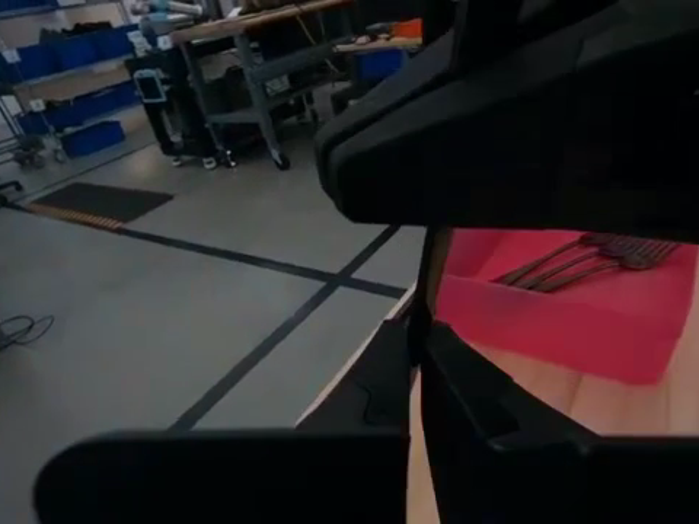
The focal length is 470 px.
The point at column 476, row 95 has a depth from the camera of 0.07 m.
Comparing the point at column 398, row 230 with the point at column 168, row 85, the object at greater depth is the point at column 168, row 85.
The depth of the point at column 366, row 271 is 2.10 m.
The range from the camera to the point at column 76, row 287 is 2.52 m.
The point at column 166, row 236 lies at roughly 2.85 m from the camera.
